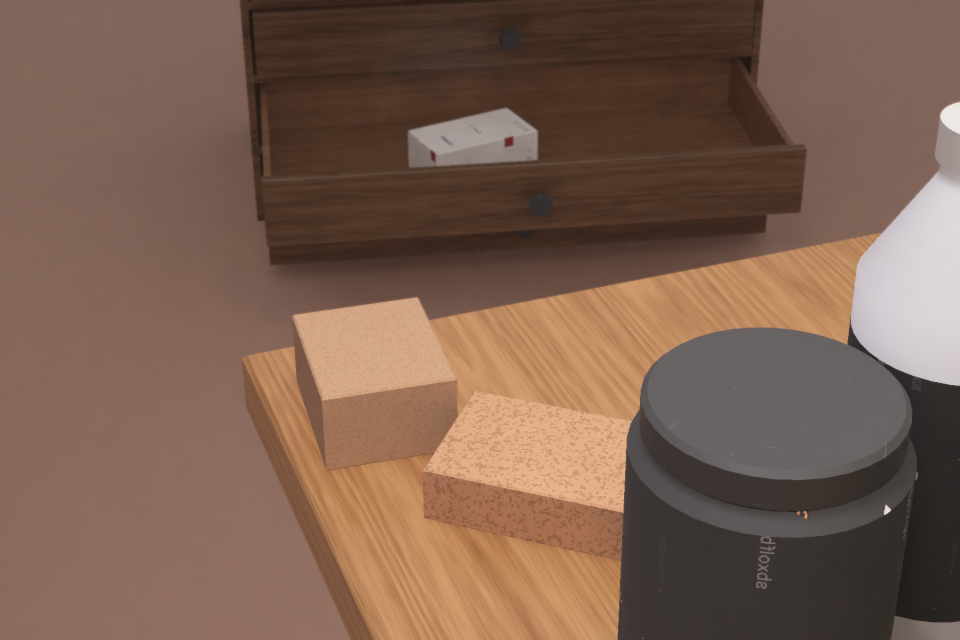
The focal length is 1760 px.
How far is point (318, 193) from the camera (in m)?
1.99
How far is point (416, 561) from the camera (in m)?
0.65
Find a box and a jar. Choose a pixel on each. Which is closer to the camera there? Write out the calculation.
Box: pixel (374, 382), depth: about 68.7 cm
Jar: pixel (765, 492), depth: about 50.4 cm
Depths: 50.4 < 68.7
Closer to the camera: jar
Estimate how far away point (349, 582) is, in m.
0.64
